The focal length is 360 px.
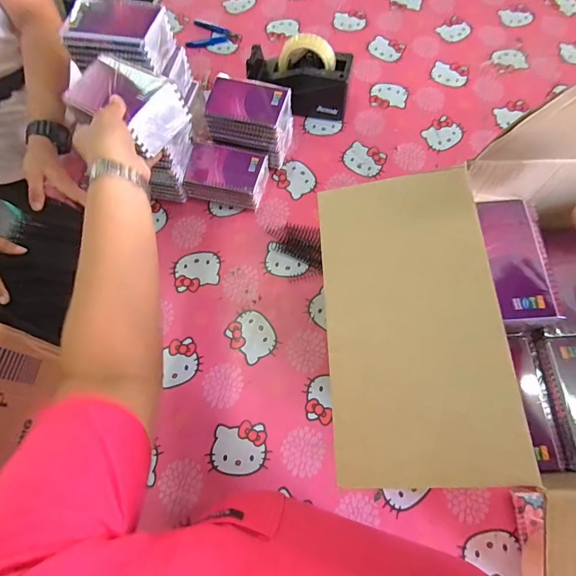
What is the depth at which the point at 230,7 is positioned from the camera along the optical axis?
0.906 metres

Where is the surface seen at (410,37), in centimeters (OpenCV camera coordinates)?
(27.8, -56.2, 83.7)

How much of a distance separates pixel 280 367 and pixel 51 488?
367mm

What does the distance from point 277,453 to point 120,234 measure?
1.194 feet

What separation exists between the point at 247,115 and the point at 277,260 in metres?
0.244

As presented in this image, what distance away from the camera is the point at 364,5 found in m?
0.894

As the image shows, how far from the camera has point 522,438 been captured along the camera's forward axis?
0.249m

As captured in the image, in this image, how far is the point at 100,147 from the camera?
1.293ft

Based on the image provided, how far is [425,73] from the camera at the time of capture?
2.609 feet

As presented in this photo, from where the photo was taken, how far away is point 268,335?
0.588 m

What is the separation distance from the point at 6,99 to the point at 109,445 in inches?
29.18

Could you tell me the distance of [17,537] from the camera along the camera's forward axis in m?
0.197

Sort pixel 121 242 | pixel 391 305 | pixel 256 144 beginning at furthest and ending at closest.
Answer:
pixel 256 144 → pixel 121 242 → pixel 391 305

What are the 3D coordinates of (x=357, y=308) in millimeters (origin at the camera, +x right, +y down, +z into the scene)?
(58, 17, 298)

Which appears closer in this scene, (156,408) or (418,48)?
(156,408)

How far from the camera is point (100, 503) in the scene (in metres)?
0.227

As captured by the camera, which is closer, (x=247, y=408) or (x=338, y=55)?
(x=247, y=408)

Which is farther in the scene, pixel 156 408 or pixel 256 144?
pixel 256 144

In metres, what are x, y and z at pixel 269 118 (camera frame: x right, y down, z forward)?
(-0.030, -0.280, 0.618)

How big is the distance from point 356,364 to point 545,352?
250 millimetres

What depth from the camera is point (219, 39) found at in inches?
34.34

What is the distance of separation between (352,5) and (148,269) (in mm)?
882

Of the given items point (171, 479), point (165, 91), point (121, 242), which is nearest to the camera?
point (121, 242)
